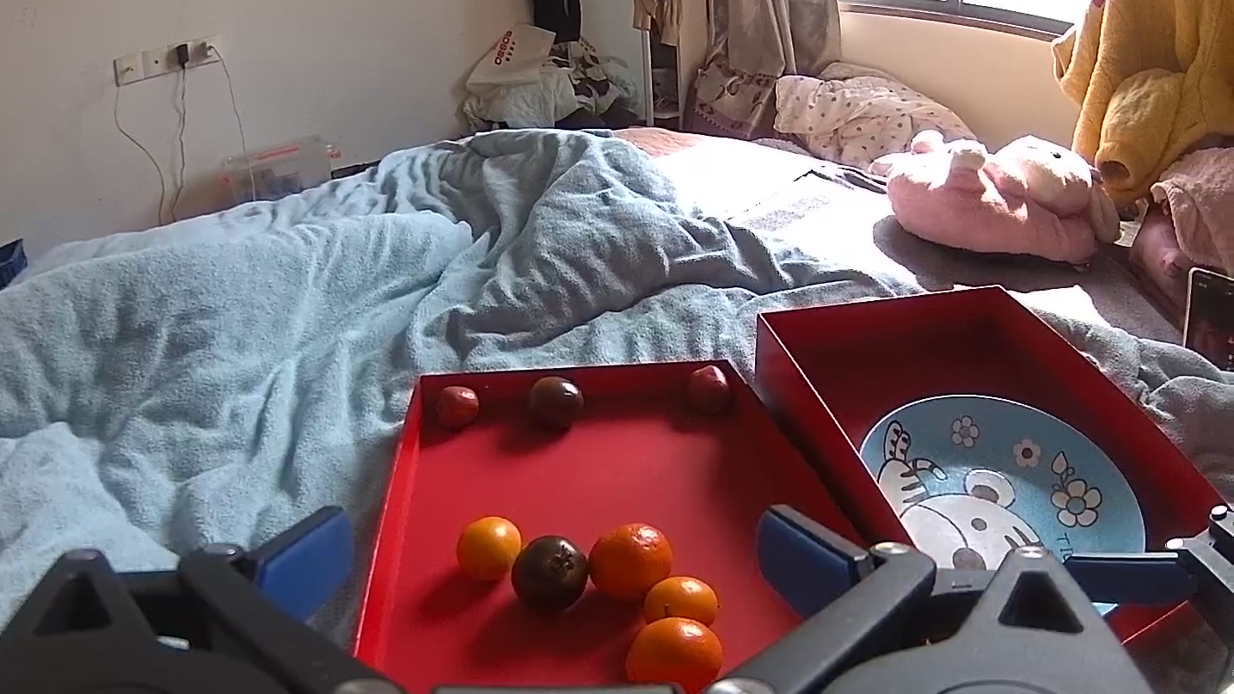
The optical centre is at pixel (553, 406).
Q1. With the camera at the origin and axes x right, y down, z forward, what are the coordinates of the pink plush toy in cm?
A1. (70.2, -23.6, 73.3)

